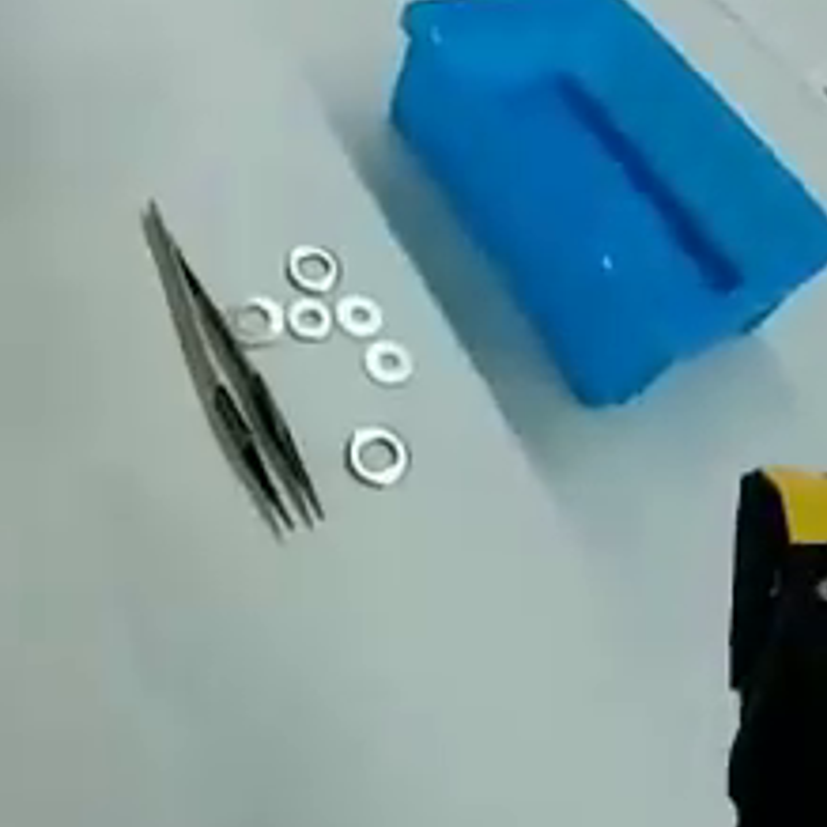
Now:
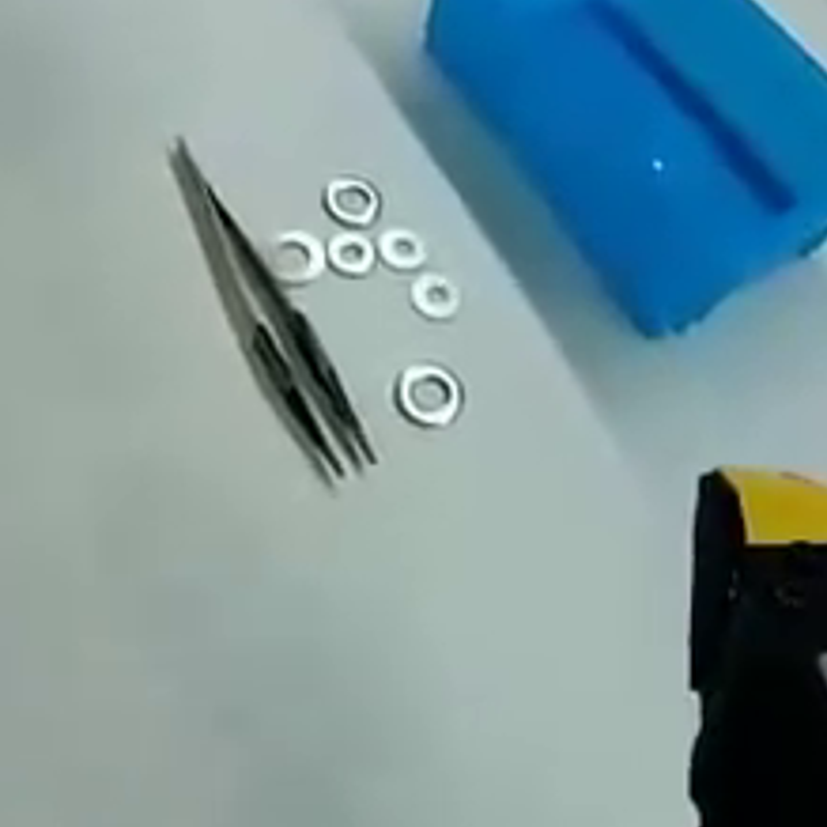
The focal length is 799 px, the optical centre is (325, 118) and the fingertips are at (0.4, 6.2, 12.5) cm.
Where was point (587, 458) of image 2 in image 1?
[527, 519]
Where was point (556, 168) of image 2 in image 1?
[512, 242]
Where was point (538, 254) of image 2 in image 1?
[488, 325]
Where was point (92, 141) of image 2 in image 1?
[65, 197]
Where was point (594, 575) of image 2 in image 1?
[535, 628]
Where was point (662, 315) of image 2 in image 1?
[605, 386]
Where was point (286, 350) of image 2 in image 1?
[245, 409]
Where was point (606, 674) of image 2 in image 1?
[553, 720]
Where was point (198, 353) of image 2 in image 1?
[160, 405]
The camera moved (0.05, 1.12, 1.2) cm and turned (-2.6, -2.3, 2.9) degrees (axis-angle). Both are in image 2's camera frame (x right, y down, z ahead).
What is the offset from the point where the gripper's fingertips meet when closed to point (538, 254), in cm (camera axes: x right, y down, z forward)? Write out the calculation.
Match in image 1: (488, 325)
Lens distortion: too large to triangulate
Estimated depth ≈ 25.4 cm
Right of the camera ≈ 7.0 cm
Down from the camera ≈ 4.5 cm
From the fingertips = (right, down, depth) − fingertips = (7.0, 4.5, 25.4) − (0.4, 6.2, 12.5) = (6.6, -1.7, 12.9) cm
Between the fingers? no
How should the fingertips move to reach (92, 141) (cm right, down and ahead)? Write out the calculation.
Match in image 1: (65, 197)
Lens distortion: small
With the camera's turn undone = (65, 197) rotated by (2.6, 2.3, -2.9) degrees = (104, 172)
Disparity in y = 172 − 141 = 31 px
Pixels from centre = 172 − 118 = 54 px
Depth = (focal length × move down − pixels from centre × move ahead) / disparity = (799 × 1.12 − 54 × 1.2) / 31 = (894.88 − 64.8) / 31 = 830.08 / 31 = 26.8 cm
Right of the camera ≈ -8.1 cm
Down from the camera ≈ 0.8 cm
From the fingertips = (right, down, depth) − fingertips = (-8.1, 0.8, 26.8) − (0.4, 6.2, 12.5) = (-8.5, -5.4, 14.3) cm
Between the fingers? no
